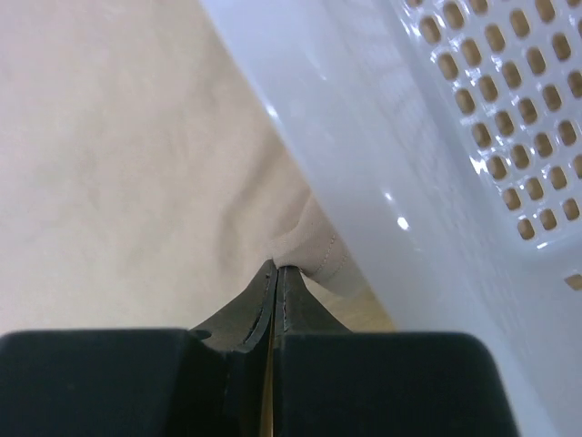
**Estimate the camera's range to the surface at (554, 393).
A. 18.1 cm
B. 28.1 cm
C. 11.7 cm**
A. 18.1 cm

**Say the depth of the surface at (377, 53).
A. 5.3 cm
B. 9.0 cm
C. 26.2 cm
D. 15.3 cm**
D. 15.3 cm

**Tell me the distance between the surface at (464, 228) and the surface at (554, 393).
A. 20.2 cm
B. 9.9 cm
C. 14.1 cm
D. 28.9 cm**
B. 9.9 cm

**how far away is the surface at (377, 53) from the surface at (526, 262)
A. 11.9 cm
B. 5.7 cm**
A. 11.9 cm

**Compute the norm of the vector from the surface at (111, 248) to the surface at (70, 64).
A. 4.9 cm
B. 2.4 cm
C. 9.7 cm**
C. 9.7 cm

